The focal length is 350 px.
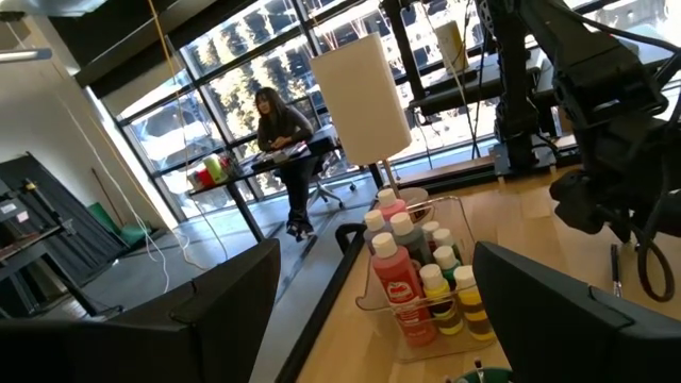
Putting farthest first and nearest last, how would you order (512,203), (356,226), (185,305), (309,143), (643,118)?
(309,143) → (356,226) → (512,203) → (643,118) → (185,305)

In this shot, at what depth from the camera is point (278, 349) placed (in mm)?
1904

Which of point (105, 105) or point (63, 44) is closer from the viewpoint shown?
point (63, 44)

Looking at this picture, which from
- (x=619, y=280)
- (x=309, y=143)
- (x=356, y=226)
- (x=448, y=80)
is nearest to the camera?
(x=619, y=280)

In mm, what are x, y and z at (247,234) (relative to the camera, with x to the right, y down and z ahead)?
(-999, 411, 3570)

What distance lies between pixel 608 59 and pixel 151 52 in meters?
4.47

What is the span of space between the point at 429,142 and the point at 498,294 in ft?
11.12

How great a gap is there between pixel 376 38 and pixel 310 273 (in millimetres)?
2075

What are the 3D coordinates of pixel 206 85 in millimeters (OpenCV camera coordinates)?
(-1568, -1253, 3931)

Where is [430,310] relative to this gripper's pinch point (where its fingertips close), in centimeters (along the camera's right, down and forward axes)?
(10.4, 13.3, 34.5)

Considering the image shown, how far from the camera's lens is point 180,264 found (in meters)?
3.59

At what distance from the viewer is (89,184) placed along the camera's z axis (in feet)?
14.39

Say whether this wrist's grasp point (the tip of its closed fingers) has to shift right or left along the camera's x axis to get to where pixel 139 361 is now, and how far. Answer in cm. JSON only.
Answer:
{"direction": "left", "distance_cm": 3.8}

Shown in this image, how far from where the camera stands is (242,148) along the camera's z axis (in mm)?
4145

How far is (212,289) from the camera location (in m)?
0.07

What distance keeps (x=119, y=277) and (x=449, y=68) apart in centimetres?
419.3

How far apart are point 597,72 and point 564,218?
0.601 feet

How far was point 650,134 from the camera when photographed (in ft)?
1.15

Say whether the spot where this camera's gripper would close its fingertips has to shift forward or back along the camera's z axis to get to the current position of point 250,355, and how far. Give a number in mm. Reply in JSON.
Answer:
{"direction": "back", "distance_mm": 25}

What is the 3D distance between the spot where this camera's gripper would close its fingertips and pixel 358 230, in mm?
713

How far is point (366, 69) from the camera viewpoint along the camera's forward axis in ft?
2.23

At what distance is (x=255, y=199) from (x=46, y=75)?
9.146ft

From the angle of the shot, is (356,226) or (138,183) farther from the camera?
(138,183)

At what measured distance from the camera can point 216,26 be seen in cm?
354.8

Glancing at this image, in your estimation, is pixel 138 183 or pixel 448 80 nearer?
pixel 448 80

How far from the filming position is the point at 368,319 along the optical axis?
0.56m

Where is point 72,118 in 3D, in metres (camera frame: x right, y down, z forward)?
(-3.316, -0.935, 4.172)
